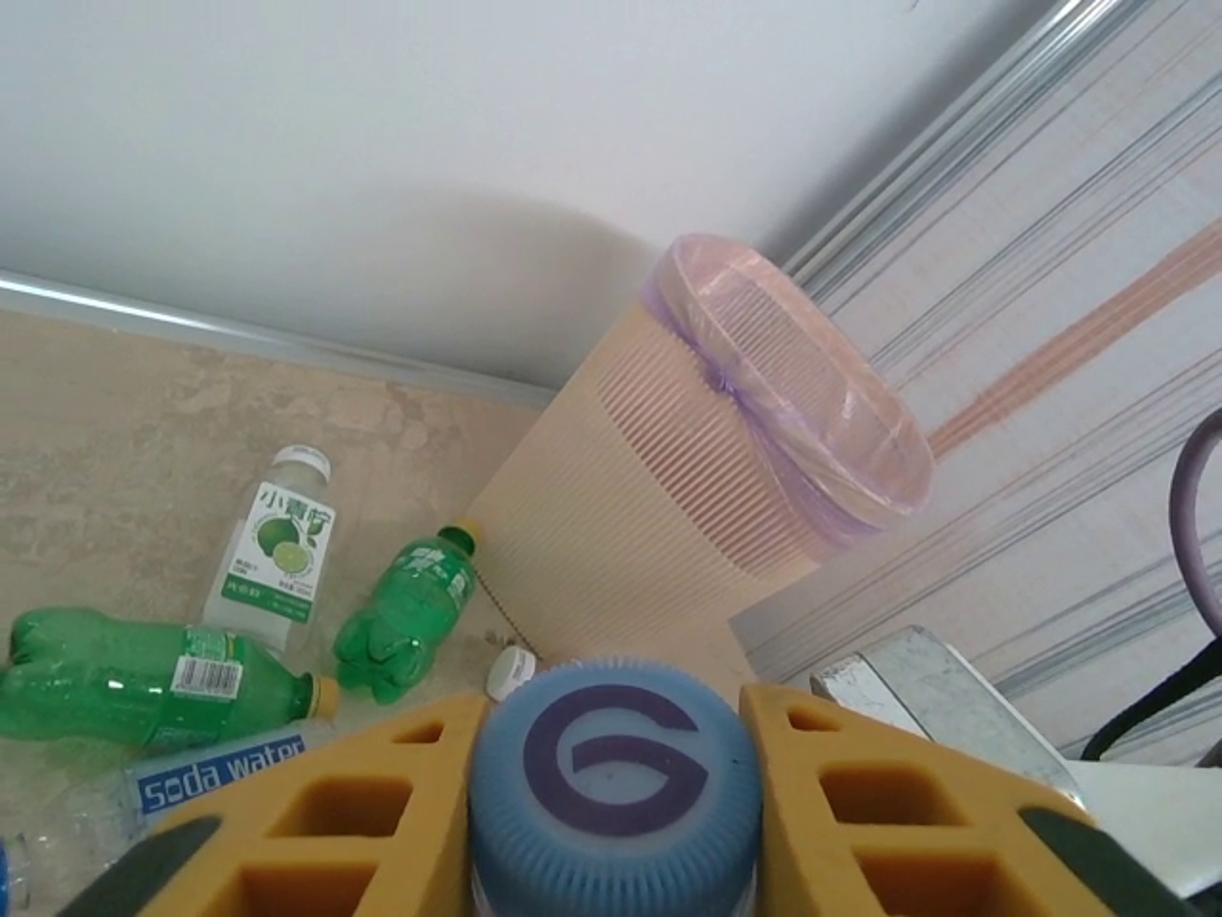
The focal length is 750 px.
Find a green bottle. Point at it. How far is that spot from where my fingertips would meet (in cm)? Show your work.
Where the fingertips would meet: at (609, 725), depth ≈ 9.4 cm
Green bottle: at (411, 612), depth ≈ 48.4 cm
Forward = object depth − fingertip depth = 48.4 − 9.4 = 39.0 cm
Right of the fingertips ≈ -12.6 cm
Down from the fingertips ≈ 6.9 cm
Straight-line distance = √(forward² + right² + down²) = √(39.0² + (-12.6)² + 6.9²) = 41.6 cm
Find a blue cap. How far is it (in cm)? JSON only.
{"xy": [615, 791], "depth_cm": 7.7}
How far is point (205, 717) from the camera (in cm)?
36.9
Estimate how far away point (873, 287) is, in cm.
82.1
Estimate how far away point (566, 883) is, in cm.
6.9
